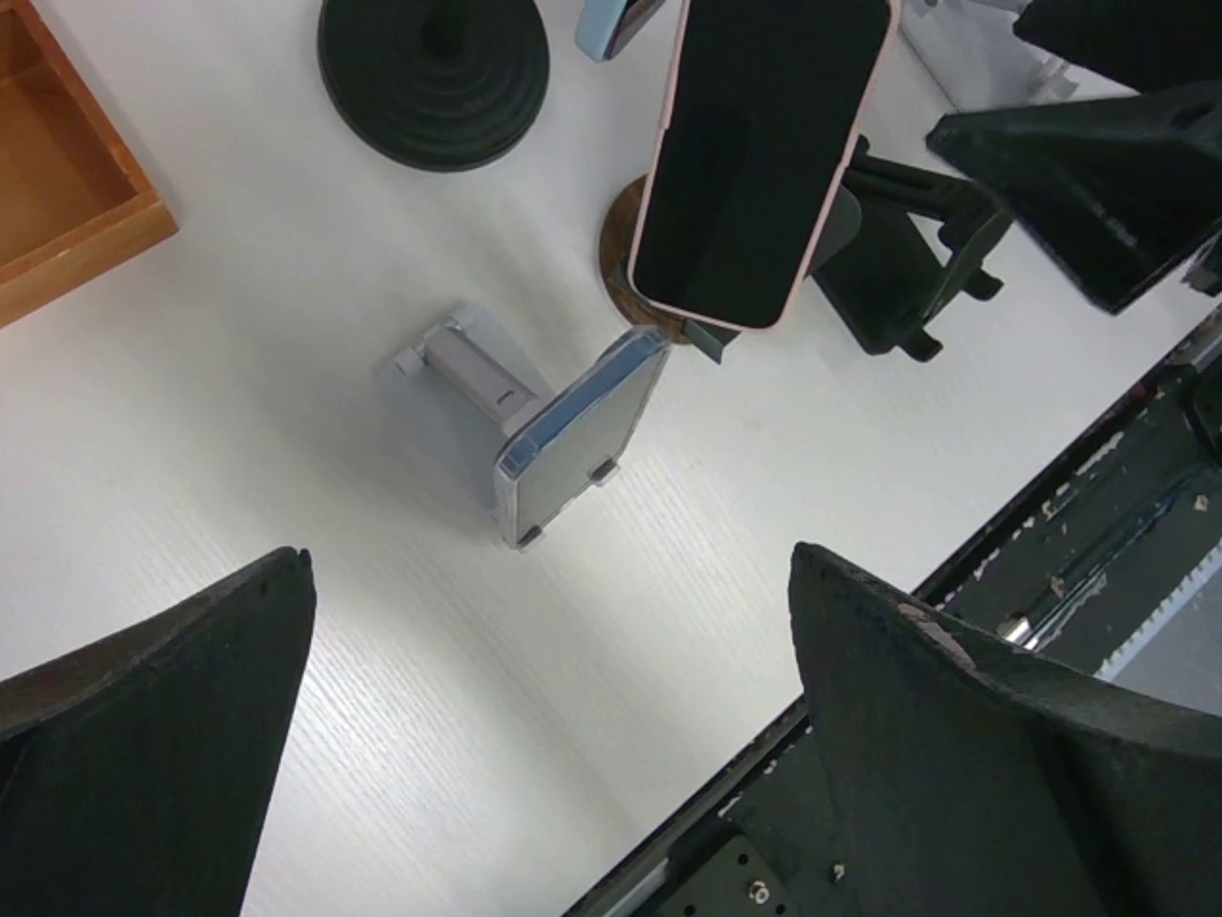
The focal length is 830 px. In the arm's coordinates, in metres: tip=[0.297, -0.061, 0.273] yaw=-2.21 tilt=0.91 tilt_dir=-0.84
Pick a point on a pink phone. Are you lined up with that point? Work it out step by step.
Pink phone: pixel (778, 58)
Spot straight below the gripper: (419, 503)
Gap right in the image ≈ 0.115 m
Gap up in the image ≈ 0.162 m
Image right, in the arm's axes = (cos(yaw), sin(yaw)) = (cos(-2.21), sin(-2.21)) = (-0.597, -0.803)
Image up, in the arm's axes = (-sin(yaw), cos(yaw)) = (0.803, -0.597)
Move = gap right · image right + gap up · image up = 0.115 · (-0.597, -0.803) + 0.162 · (0.803, -0.597) = (0.061, -0.189) m
New position = tip + move = (0.297, -0.061) + (0.061, -0.189) = (0.358, -0.250) m
Distance to move = √(0.061² + (-0.189)²) = 0.199 m
Lined up (within 0.02 m)? 0.199 ≥ 0.02, so no
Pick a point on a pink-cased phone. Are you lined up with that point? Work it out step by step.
Pink-cased phone: pixel (642, 220)
Spot straight below the gripper: (419, 503)
Gap right in the image ≈ 0.092 m
Gap up in the image ≈ 0.124 m
Image right, in the arm's axes = (cos(yaw), sin(yaw)) = (cos(-2.21), sin(-2.21)) = (-0.597, -0.803)
Image up, in the arm's axes = (-sin(yaw), cos(yaw)) = (0.803, -0.597)
Move = gap right · image right + gap up · image up = 0.092 · (-0.597, -0.803) + 0.124 · (0.803, -0.597) = (0.045, -0.148) m
New position = tip + move = (0.297, -0.061) + (0.045, -0.148) = (0.342, -0.209) m
Distance to move = √(0.045² + (-0.148)²) = 0.155 m
Lined up (within 0.02 m)? 0.155 ≥ 0.02, so no
